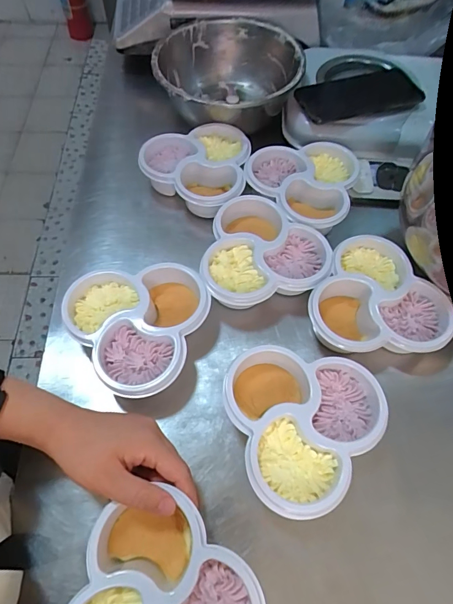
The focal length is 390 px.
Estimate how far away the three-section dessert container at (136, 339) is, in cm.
38.9
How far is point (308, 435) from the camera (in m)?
0.329
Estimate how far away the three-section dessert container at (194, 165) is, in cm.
50.7
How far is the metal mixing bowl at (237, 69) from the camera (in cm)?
56.7
